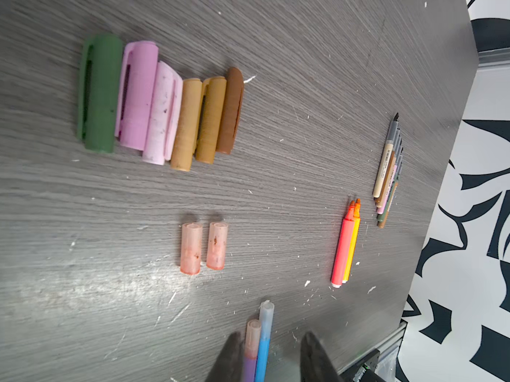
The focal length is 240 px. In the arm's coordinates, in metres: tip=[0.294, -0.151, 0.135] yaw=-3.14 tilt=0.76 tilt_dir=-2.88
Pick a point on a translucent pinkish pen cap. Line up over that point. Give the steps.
Translucent pinkish pen cap: pixel (192, 230)
Going straight down, the gripper lands at: (157, 247)
Gap right in the image ≈ 0.023 m
Gap up in the image ≈ 0.010 m
Image right, in the arm's axes = (cos(yaw), sin(yaw)) = (cos(-3.14), sin(-3.14)) = (-1.000, -0.002)
Image up, in the arm's axes = (-sin(yaw), cos(yaw)) = (0.002, -1.000)
Move = gap right × image right + gap up × image up = 0.023 × (-1.000, -0.002) + 0.010 × (0.002, -1.000) = (-0.023, -0.010) m
New position = tip + move = (0.294, -0.151) + (-0.023, -0.010) = (0.271, -0.161) m
Distance to move = √((-0.023)² + (-0.010)²) = 0.025 m
Lined up already (within 0.02 m)? 0.025 ≥ 0.02, so no
